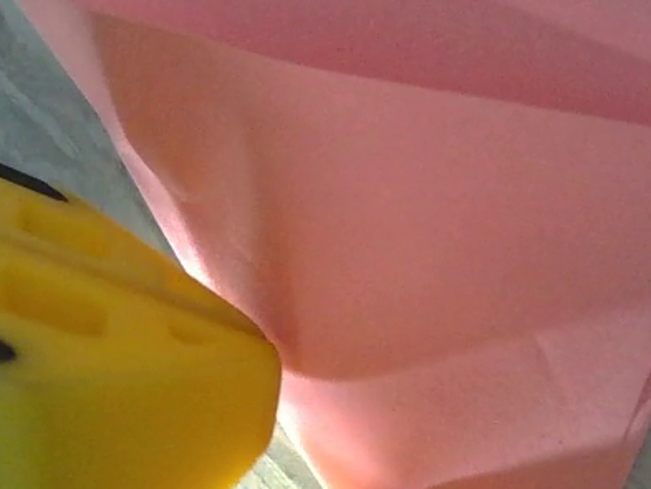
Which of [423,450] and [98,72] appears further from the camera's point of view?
[98,72]

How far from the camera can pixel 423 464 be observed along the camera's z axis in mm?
84

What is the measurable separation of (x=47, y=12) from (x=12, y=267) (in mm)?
62

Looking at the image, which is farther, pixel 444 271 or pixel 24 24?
pixel 24 24

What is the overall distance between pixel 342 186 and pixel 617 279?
35 mm

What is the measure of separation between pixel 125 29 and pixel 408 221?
0.177 feet

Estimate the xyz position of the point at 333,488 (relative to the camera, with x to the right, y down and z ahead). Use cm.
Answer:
(0.1, 3.7, 9.5)

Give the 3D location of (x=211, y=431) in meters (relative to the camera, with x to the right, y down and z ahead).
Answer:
(-0.012, 0.020, 0.069)

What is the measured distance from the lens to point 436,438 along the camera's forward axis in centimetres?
8.2

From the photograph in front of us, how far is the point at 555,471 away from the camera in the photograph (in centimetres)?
7.3

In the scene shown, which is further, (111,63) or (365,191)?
(111,63)

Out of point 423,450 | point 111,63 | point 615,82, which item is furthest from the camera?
point 111,63

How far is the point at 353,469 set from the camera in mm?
91

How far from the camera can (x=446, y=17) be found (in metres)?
0.071

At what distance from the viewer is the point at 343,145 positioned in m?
0.082

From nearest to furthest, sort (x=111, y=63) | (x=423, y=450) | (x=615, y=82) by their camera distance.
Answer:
(x=615, y=82) < (x=423, y=450) < (x=111, y=63)

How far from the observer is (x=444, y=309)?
78 millimetres

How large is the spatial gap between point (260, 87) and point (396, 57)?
20mm

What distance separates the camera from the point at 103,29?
0.103 metres

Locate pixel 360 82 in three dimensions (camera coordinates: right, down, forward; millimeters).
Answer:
(4, -19, 79)

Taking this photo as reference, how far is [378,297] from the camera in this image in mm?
83

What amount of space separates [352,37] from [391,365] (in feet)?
0.134

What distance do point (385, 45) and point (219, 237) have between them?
0.123 feet
